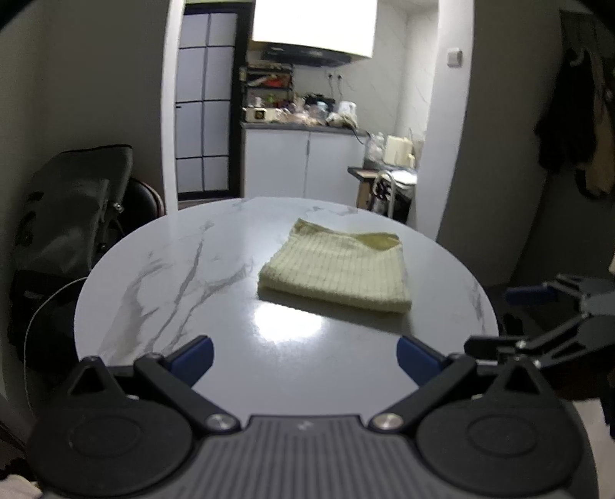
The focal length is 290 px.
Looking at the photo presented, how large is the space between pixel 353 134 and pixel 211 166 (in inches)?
52.29

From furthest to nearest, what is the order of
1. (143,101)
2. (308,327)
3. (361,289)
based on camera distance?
(143,101) → (361,289) → (308,327)

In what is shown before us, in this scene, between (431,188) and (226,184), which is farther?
(226,184)

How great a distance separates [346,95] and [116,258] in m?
2.651

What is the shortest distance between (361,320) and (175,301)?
0.672 ft

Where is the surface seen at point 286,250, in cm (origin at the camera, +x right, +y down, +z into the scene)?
(-2.4, -2.7, 38.1)

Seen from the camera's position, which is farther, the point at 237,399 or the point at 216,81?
the point at 216,81

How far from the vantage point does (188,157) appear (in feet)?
7.678

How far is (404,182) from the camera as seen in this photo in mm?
1369

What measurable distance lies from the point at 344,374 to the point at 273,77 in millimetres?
2531

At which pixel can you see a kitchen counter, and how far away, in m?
[299,127], 1.953 m

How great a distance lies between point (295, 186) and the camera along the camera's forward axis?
223.1 cm

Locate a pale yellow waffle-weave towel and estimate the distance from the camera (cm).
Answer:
(334, 268), 35.4 cm

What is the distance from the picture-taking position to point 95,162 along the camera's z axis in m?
0.606

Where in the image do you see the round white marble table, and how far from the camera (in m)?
(173, 268), 0.347 m

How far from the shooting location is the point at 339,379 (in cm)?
22.8

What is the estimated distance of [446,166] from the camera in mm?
1123

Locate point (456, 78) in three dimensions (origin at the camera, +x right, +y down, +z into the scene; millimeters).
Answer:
(683, -860, 918)

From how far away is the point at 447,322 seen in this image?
0.302m

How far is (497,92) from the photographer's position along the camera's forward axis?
2.953 feet

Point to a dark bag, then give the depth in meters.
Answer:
(77, 215), 0.553 meters
